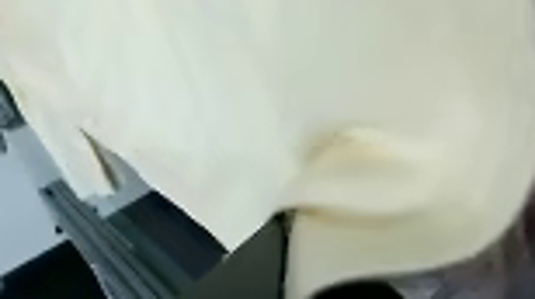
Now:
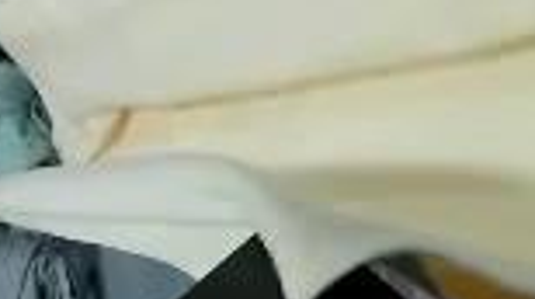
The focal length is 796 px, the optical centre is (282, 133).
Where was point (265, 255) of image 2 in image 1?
on the gripper
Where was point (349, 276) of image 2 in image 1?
on the gripper
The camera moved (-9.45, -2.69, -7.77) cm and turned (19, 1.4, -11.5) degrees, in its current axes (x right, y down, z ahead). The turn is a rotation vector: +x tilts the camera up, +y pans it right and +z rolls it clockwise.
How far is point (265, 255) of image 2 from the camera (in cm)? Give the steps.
Match in image 1: it moves with the camera, so can't triangulate
Depth ≈ 14.1 cm
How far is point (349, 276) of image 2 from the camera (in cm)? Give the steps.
Match in image 1: it moves with the camera, so can't triangulate
Depth ≈ 13.3 cm
